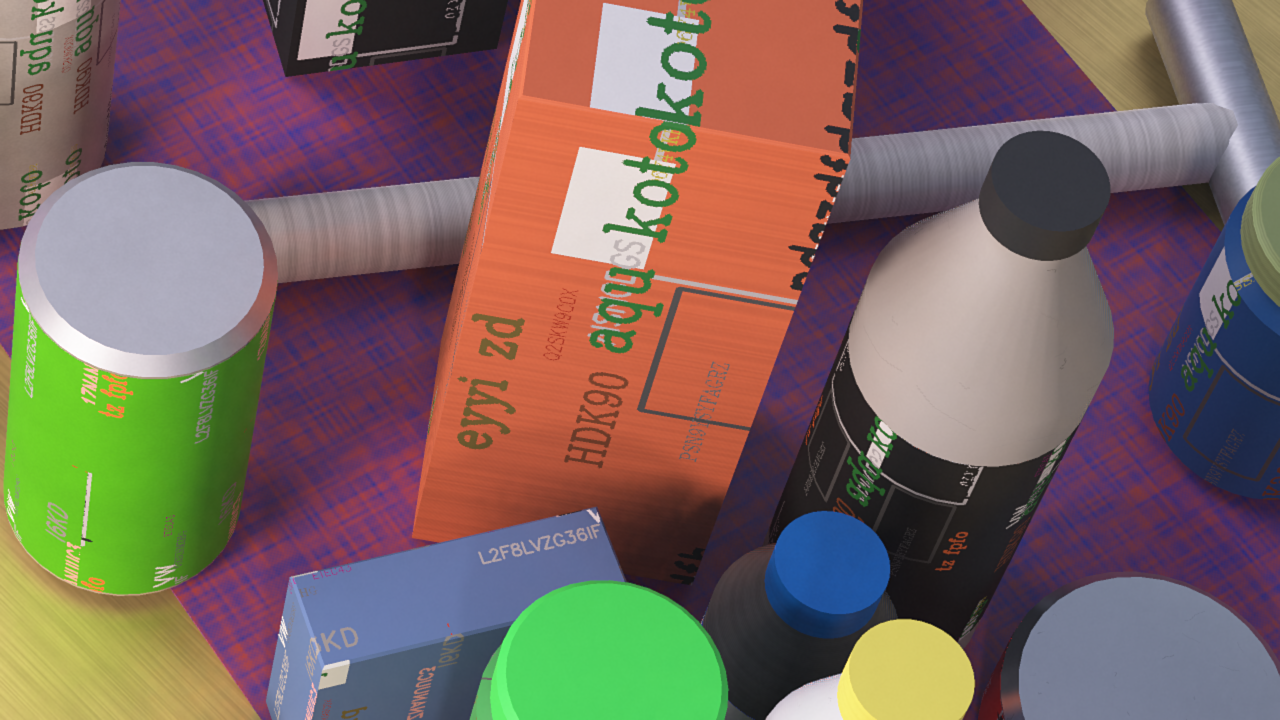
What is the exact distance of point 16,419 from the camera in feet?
3.39

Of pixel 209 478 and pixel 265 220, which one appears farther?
pixel 265 220

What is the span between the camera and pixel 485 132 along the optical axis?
118.3cm

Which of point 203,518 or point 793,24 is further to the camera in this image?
point 203,518

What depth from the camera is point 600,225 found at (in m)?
0.97

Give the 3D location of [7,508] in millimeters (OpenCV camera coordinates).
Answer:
(-175, 41, 1076)

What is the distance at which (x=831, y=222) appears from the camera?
1.18 metres

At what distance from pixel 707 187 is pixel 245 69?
0.893 feet

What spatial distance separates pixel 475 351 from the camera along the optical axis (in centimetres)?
101.9

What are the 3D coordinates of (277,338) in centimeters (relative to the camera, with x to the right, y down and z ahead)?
(-10.5, -0.6, 113.1)

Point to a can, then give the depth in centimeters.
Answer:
(135, 375), 97.8 centimeters

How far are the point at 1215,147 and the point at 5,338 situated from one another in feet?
1.22

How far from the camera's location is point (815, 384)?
1154 millimetres

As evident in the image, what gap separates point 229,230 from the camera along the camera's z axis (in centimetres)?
100.1

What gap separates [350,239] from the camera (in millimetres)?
1126

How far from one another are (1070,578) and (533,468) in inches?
6.77

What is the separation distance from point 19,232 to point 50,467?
0.13 meters

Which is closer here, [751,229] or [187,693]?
[751,229]
